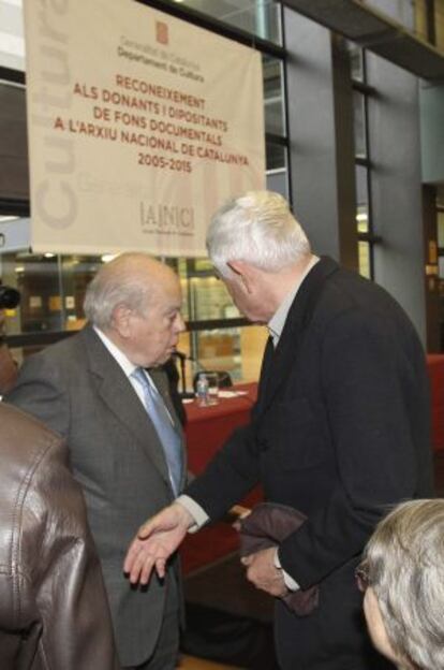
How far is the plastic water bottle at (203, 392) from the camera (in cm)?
423.8
